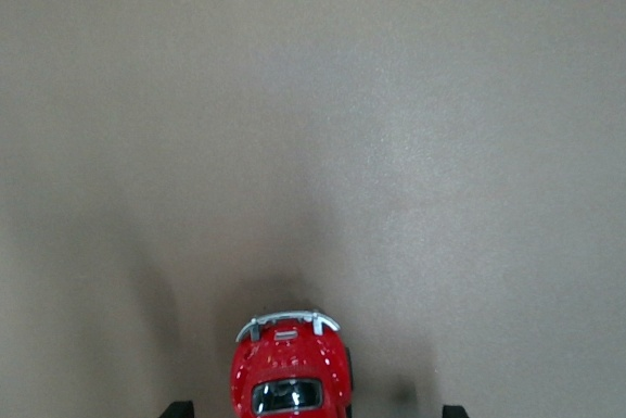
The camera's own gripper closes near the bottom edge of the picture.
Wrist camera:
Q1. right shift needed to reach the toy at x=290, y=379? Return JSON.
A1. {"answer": false}

